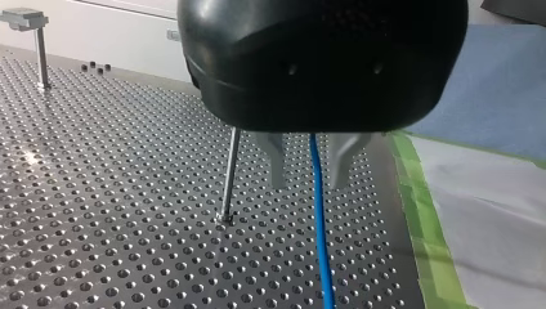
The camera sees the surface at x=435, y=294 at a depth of 37 centimetres.
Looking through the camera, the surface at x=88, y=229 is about 36 centimetres away.
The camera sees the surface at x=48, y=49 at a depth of 120 centimetres.
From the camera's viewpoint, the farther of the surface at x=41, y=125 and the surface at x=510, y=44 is the surface at x=510, y=44.
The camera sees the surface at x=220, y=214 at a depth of 40 centimetres.
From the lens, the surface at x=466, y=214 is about 51 centimetres away.
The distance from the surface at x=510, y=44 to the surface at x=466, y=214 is 73 centimetres.
